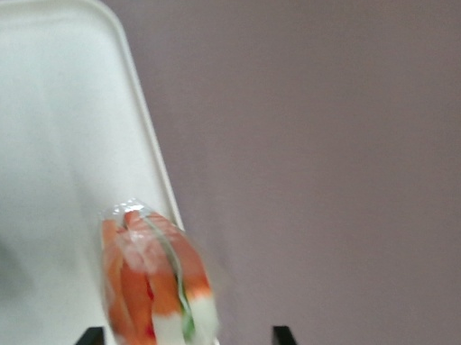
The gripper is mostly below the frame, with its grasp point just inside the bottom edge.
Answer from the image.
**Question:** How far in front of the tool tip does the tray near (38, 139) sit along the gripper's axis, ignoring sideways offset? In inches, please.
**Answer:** 3.7

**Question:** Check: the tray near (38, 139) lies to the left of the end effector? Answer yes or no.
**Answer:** yes

